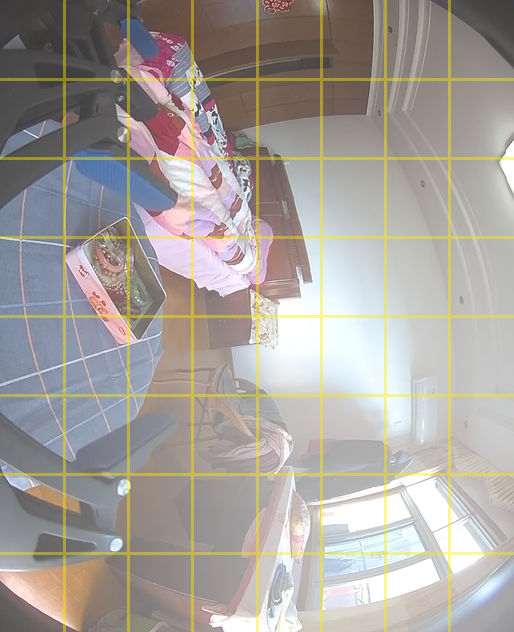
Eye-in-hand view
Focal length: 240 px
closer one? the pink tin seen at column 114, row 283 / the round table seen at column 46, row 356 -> Looking at the pink tin seen at column 114, row 283 and the round table seen at column 46, row 356, what sits nearer the lens is the round table.
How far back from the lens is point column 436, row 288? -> Seen from the camera, point column 436, row 288 lies at a depth of 84.4 inches.
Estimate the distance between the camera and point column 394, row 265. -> The camera sees point column 394, row 265 at a depth of 90.8 inches.
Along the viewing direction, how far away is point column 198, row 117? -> The camera depth at point column 198, row 117 is 43.1 inches.
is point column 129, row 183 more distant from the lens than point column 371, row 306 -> No
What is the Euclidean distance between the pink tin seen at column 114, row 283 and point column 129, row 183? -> The real-world distance between the pink tin seen at column 114, row 283 and point column 129, row 183 is approximately 14.8 inches.
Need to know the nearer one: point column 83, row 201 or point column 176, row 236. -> Comparing point column 83, row 201 and point column 176, row 236, the smaller distance from the camera belongs to point column 83, row 201.
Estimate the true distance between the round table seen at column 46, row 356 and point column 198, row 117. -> distance from the round table seen at column 46, row 356 to point column 198, row 117 is roughly 58.2 inches
